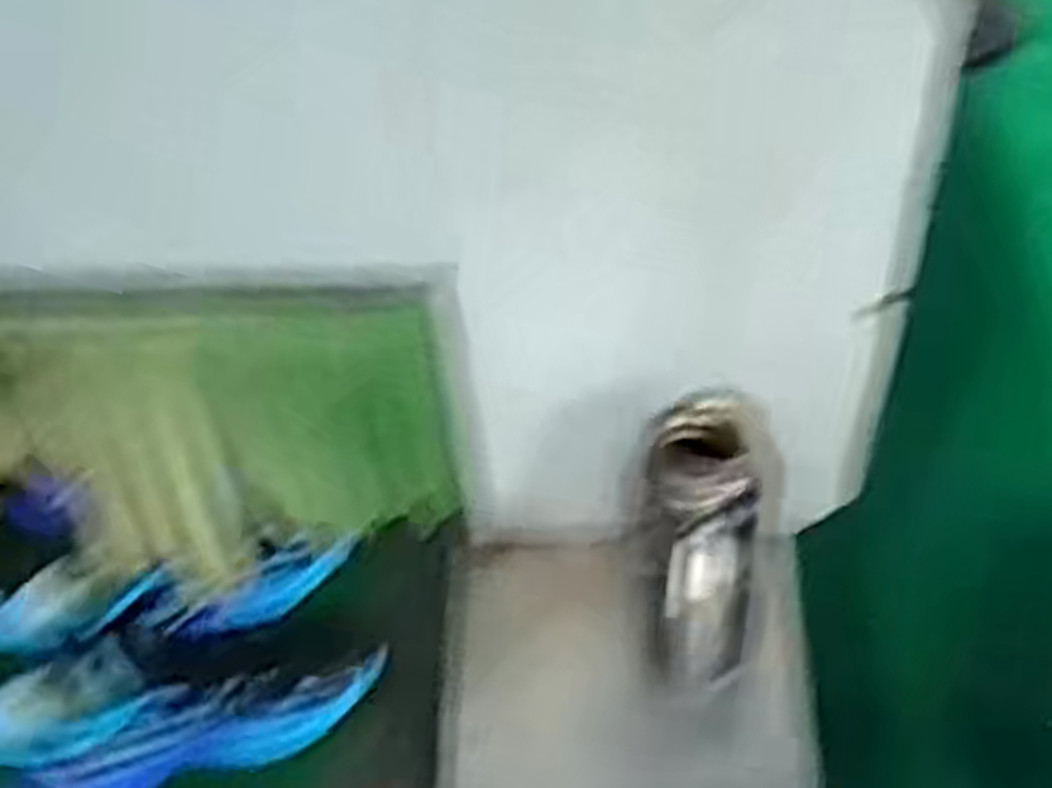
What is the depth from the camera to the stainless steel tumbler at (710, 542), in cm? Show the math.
Opposite edges: (702, 393), (702, 688)
Real size across the view ~ 18.7 cm
Size in the image = 688 - 393 = 295 px
Focal length ~ 1280 px
Depth = focal length * real size / size in the image = 1280 * 18.7 / 295 = 81.1 cm
